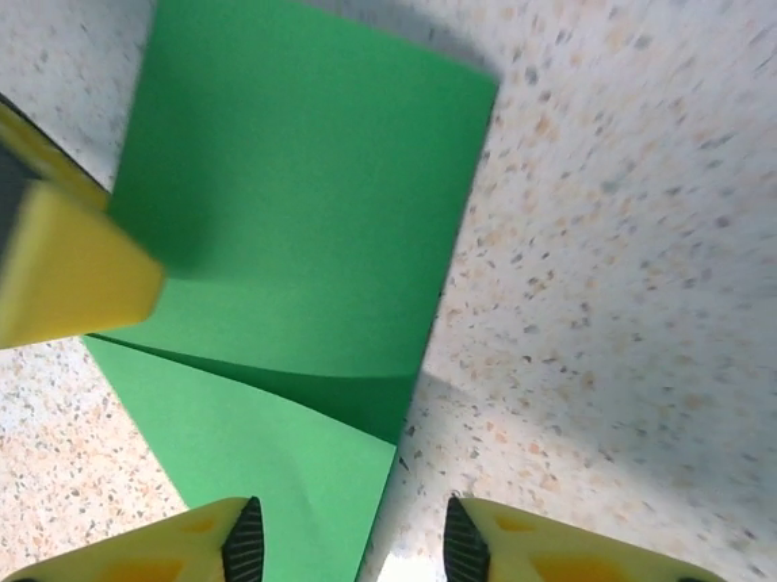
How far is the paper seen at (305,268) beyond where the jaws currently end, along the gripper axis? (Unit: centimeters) around 7.6 cm
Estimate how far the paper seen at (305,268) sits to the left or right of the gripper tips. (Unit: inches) left 0.5 in
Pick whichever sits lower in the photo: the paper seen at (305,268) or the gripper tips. the gripper tips
